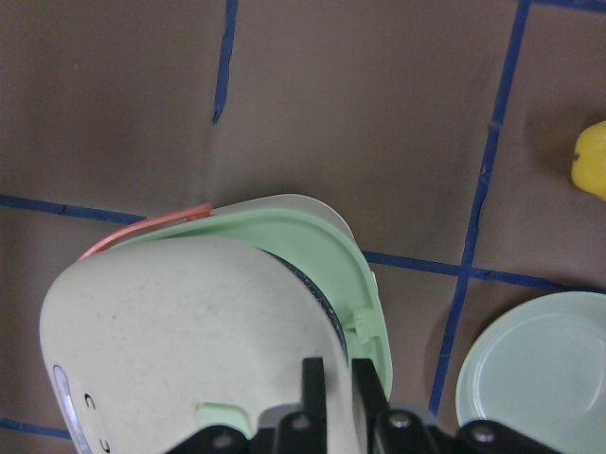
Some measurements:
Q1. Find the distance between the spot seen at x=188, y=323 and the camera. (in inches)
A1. 7.6

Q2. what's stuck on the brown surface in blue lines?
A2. tape

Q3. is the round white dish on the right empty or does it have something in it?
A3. it looks empty

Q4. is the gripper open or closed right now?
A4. slightly open

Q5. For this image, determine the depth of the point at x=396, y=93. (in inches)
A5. 15.2

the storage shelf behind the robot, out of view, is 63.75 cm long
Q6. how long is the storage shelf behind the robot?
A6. 63.75 cm

